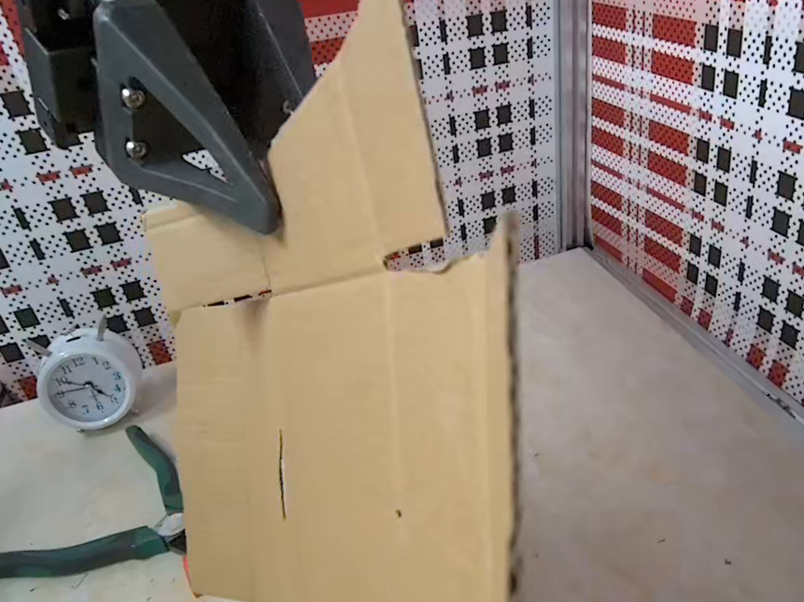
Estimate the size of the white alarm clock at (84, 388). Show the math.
Actual span ≈ 9.6 cm
Edge pixels: (69, 426), (109, 331)
Span in the image = √((109 - 69)² + (426 - 331)²) = 103 px
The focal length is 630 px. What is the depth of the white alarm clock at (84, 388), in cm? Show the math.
Distance from the camera = focal length · actual span / span in the image = 630 · 9.6 / 103 = 58.7 cm
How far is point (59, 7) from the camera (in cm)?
21.0
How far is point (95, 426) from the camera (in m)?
0.618
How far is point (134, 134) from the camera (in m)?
0.228
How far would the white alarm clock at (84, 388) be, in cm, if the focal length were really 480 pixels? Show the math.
Distance from the camera = focal length · actual span / span in the image = 480 · 9.6 / 103 = 44.7 cm
